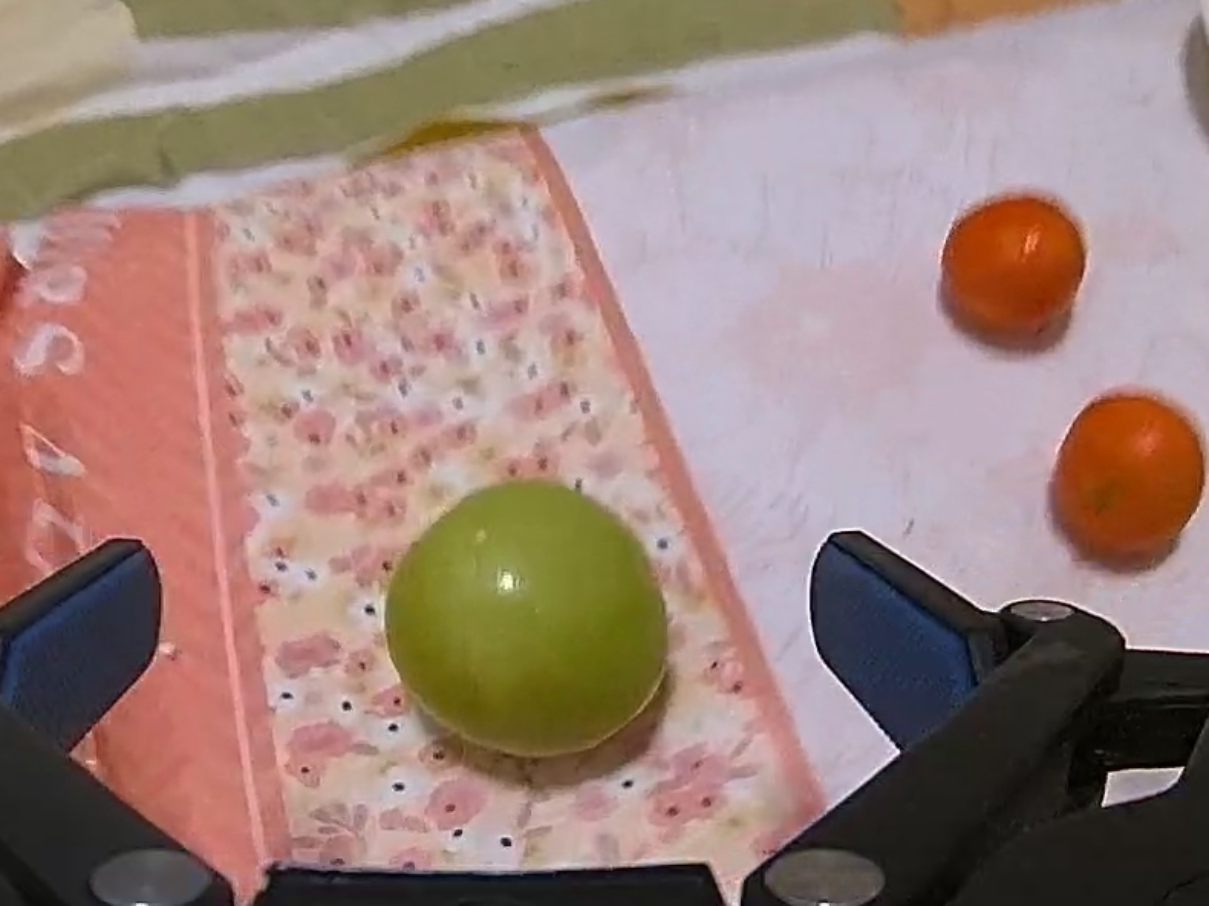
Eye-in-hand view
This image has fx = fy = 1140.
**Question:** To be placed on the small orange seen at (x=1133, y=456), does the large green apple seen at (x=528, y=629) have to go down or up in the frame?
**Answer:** up

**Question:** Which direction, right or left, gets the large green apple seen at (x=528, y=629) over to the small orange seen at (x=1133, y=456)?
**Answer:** right

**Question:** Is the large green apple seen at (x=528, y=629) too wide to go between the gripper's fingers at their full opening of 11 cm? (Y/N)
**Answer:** N

